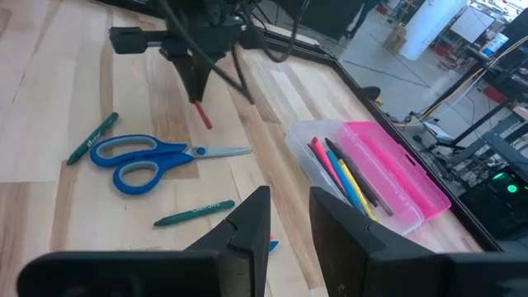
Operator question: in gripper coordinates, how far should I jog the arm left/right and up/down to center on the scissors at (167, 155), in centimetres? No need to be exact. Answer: 12 to the left; 6 down
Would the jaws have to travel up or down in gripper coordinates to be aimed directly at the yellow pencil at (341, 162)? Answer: down
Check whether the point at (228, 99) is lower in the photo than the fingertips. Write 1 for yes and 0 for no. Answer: 0
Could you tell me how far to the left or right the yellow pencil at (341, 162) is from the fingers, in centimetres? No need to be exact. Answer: 12 to the right
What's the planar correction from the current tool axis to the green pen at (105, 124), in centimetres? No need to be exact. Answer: 19 to the left; 2 down
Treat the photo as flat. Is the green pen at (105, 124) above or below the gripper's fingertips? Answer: above
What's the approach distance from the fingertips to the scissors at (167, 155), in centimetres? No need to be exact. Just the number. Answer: 19
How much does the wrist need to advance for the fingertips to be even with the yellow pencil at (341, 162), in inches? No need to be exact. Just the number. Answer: 12
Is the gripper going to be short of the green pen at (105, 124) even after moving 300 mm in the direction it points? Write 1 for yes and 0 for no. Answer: 0
